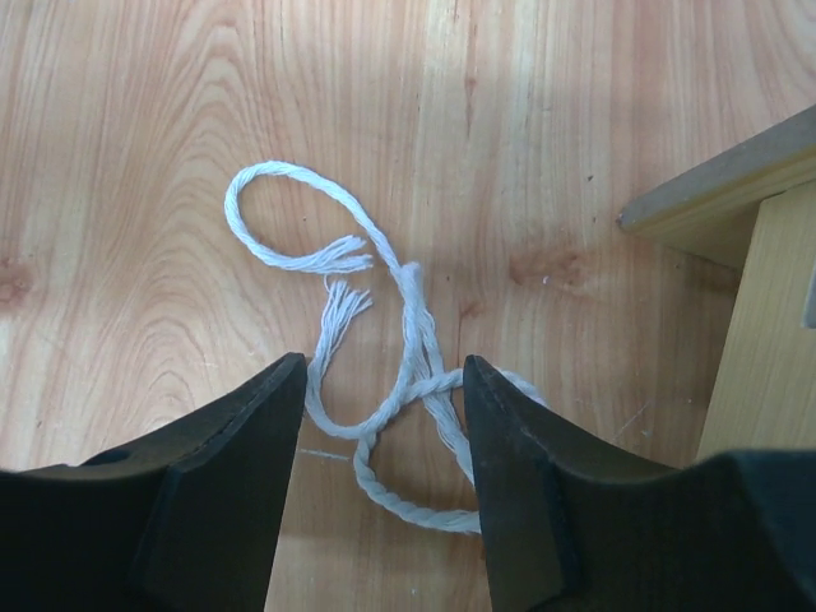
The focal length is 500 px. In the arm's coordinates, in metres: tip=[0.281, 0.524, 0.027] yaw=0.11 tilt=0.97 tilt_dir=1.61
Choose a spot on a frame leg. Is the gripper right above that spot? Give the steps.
Frame leg: at (765, 255)
Where the gripper would land: (381, 367)
Offset right in the image ≈ 0.081 m
Offset up in the image ≈ 0.025 m
Image right, in the arm's axes = (cos(yaw), sin(yaw)) = (cos(0.11), sin(0.11)) = (0.994, 0.110)
Image up, in the arm's axes = (-sin(yaw), cos(yaw)) = (-0.110, 0.994)
Move = offset right · image right + offset up · image up = 0.081 · (0.994, 0.110) + 0.025 · (-0.110, 0.994) = (0.078, 0.034) m
Target = tip + move = (0.281, 0.524) + (0.078, 0.034) = (0.359, 0.558) m
Length of the move = √(0.078² + 0.034²) = 0.085 m
Lined up (within 0.02 m)? 0.085 ≥ 0.02, so no
